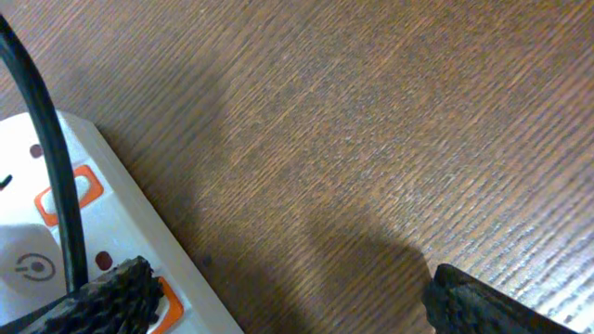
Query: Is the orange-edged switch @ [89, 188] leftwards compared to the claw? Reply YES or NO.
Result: YES
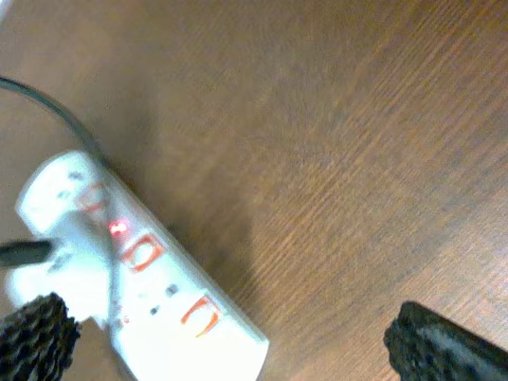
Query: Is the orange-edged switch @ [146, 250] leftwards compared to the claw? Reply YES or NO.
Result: YES
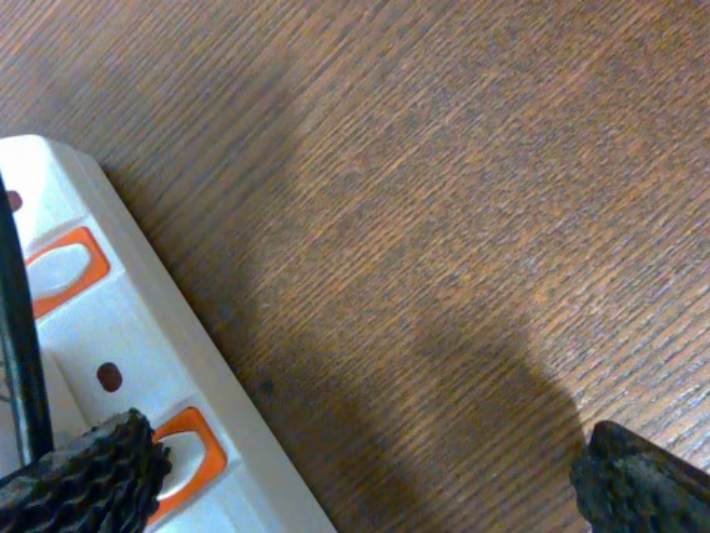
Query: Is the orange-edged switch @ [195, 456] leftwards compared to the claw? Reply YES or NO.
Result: YES
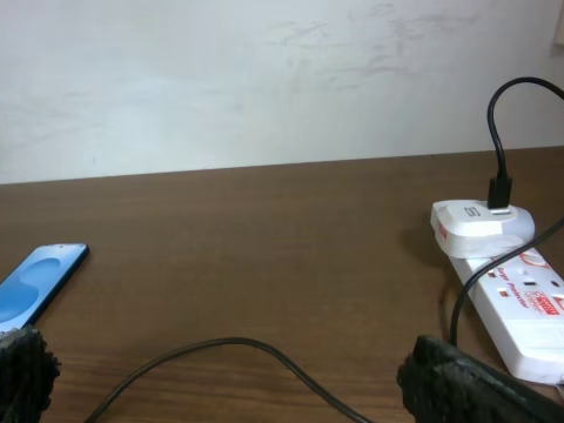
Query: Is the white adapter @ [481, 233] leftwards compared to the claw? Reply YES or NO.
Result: NO
